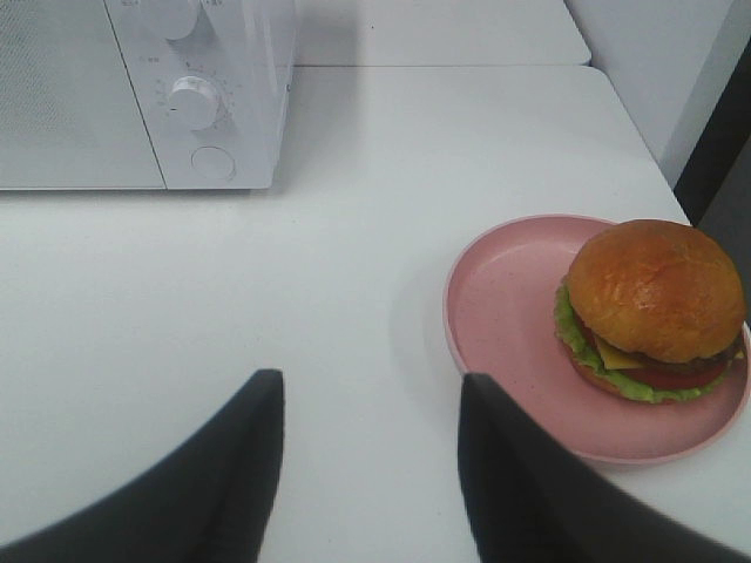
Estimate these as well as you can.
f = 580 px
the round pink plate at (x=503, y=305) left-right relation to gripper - Right
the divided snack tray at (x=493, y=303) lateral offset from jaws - No divided snack tray in view
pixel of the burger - (x=655, y=307)
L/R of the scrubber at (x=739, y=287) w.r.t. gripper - Not found
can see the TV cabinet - No
